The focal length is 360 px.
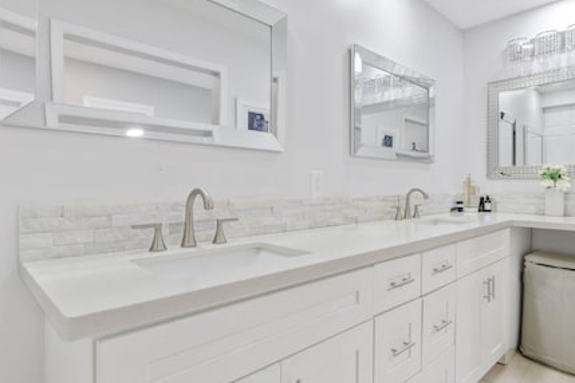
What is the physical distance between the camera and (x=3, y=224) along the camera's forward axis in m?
1.10

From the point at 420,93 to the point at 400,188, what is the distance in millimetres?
728

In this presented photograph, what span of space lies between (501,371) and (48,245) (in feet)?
7.62

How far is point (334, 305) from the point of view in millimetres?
1061

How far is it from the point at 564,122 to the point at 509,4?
962 millimetres

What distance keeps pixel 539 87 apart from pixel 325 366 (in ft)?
8.51

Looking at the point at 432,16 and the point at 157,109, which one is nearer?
the point at 157,109

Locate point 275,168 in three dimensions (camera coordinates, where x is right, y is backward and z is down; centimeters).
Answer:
(-4, -165, -11)

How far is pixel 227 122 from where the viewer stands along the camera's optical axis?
1496 millimetres

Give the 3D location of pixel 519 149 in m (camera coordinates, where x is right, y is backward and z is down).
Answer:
(1.79, -2.54, -0.33)

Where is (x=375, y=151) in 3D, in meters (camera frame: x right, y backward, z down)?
(0.54, -2.09, -0.24)

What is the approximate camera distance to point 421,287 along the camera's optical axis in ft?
4.49

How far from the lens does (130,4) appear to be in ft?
4.26

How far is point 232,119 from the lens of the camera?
1.51 meters

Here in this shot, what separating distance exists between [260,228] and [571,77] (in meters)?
2.41

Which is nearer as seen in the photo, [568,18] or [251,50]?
[251,50]

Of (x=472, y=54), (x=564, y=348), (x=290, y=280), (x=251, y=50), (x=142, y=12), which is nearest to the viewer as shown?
(x=290, y=280)

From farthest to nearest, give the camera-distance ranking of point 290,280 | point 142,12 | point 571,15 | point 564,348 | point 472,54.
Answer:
point 472,54, point 571,15, point 564,348, point 142,12, point 290,280

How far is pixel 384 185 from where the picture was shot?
216 centimetres

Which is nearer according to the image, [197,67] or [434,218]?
[197,67]

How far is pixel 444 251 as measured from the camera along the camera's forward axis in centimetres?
149

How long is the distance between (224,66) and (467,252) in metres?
1.38

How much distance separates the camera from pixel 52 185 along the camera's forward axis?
117 cm
